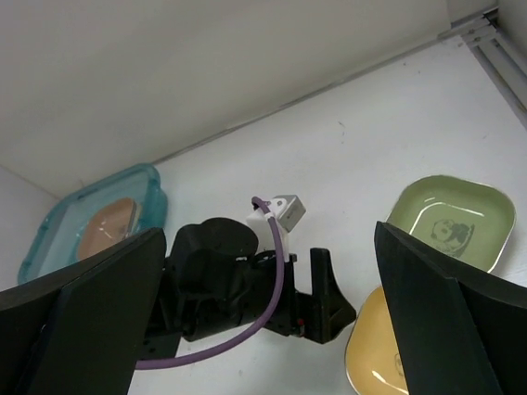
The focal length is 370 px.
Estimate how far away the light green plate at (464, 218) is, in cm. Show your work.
True size ≈ 14.1 cm
Opposite edges: (403, 190), (508, 238)
Size in pixels = sqrt((508 - 403)^2 + (238 - 190)^2) = 115 px
Depth = focal length * true size / size in pixels = 370 * 14.1 / 115 = 45.4 cm
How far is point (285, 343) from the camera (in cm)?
50.0
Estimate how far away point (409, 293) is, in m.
0.110
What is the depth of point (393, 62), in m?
0.743
